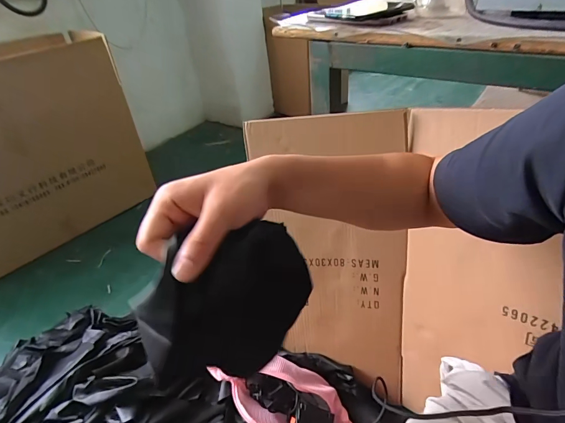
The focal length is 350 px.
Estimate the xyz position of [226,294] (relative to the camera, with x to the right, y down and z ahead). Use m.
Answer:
(-0.053, 0.080, 0.337)

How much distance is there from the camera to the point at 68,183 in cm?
135.3

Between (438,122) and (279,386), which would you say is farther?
(279,386)

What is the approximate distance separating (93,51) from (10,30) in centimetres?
33.3

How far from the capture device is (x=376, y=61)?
1.734ft

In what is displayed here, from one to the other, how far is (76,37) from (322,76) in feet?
4.370

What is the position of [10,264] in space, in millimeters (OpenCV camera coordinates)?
(-999, 193, 1290)

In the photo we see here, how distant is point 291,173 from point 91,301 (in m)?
1.161

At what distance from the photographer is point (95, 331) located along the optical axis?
35.45 inches

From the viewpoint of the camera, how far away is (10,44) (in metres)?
1.420

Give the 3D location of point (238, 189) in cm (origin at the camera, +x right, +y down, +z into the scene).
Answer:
(-3.7, -1.8, 29.0)

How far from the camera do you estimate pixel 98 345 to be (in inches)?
34.27

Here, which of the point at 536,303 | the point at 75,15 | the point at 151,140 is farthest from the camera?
the point at 151,140

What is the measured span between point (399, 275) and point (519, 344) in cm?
22.2

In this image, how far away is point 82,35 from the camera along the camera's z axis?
1421 mm

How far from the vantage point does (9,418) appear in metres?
0.747

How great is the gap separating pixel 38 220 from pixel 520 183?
151.9 centimetres

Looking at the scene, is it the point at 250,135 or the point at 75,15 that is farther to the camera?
the point at 75,15

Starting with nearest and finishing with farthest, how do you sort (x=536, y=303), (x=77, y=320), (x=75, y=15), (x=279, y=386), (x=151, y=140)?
(x=536, y=303), (x=279, y=386), (x=77, y=320), (x=75, y=15), (x=151, y=140)

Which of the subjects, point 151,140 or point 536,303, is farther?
point 151,140

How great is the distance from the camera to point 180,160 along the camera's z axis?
1.951 meters

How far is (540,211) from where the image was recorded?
0.268 m

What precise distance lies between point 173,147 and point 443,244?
1790 millimetres
